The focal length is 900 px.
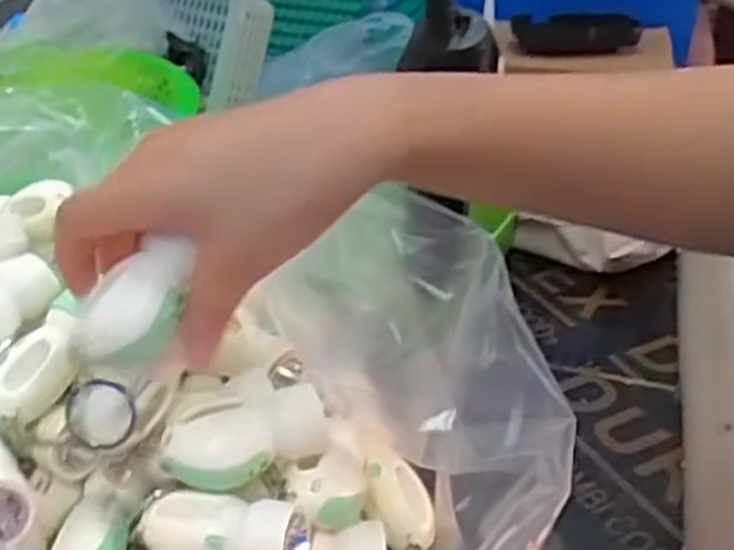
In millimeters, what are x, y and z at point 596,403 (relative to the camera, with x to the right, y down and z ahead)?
(129, 73, 535)

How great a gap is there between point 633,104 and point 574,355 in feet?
0.808

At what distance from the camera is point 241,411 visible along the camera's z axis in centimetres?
37.0

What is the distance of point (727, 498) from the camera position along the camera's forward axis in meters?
0.473

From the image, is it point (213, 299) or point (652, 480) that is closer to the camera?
point (213, 299)

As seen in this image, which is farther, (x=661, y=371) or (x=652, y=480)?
(x=661, y=371)

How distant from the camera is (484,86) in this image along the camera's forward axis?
32.7 centimetres

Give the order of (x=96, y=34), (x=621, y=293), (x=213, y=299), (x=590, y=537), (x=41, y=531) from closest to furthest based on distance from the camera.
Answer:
(x=213, y=299), (x=41, y=531), (x=590, y=537), (x=621, y=293), (x=96, y=34)

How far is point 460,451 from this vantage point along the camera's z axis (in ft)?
1.255

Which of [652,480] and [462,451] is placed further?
[652,480]

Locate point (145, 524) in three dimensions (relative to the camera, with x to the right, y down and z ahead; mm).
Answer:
(-89, 99, 361)

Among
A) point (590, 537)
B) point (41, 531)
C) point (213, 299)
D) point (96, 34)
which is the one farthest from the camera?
point (96, 34)

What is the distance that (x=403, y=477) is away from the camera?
425 mm

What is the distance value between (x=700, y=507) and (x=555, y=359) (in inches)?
4.90

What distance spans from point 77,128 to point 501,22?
1.504 ft

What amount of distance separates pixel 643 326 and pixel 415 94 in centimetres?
32.7

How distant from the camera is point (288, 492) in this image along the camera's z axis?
0.370 metres

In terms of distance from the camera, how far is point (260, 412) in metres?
0.371

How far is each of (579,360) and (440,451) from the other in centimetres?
20.4

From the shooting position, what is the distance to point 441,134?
32.3 centimetres

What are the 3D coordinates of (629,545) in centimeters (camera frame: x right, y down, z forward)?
(12.3, 12.8, 45.2)

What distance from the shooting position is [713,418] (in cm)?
51.6

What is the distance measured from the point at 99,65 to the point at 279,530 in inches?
18.81
